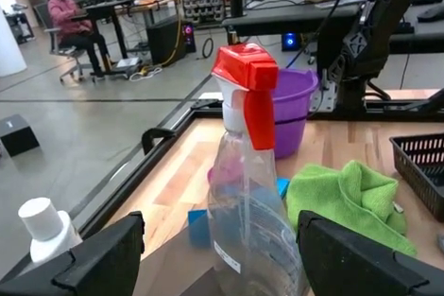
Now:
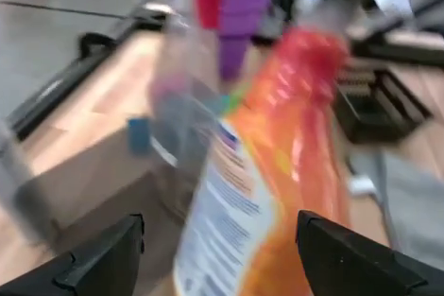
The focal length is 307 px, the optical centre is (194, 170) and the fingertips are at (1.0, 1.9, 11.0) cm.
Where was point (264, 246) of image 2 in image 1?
out of view
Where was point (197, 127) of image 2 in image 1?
[259, 224]
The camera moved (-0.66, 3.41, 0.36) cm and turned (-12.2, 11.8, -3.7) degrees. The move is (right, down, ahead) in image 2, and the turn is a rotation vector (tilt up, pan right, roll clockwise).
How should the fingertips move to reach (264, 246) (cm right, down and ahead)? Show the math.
Same point in image 1: out of view, so can't triangulate
Depth ≈ 14.3 cm
Right of the camera = (x - centre x) · depth / focal length = (264 - 194) · 14.3 / 307 = 3.3 cm
Down from the camera = (y - centre y) · depth / focal length = (246 - 170) · 14.3 / 307 = 3.5 cm
From the fingertips = (right, down, depth) - fingertips = (3.3, 3.5, 14.3) - (1.0, 1.9, 11.0) = (2.3, 1.6, 3.3) cm
Between the fingers? no
